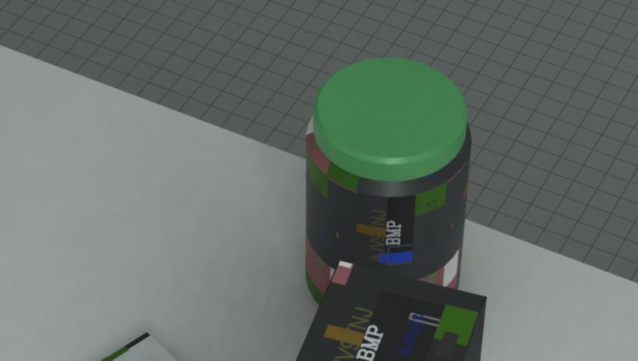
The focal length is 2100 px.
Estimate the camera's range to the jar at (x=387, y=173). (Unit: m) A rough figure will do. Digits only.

0.95

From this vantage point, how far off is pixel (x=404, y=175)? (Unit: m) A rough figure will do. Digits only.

0.95

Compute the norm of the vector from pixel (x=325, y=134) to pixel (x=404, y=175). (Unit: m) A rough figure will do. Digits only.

0.04

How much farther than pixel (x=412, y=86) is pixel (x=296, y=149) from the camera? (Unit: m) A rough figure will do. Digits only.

1.05

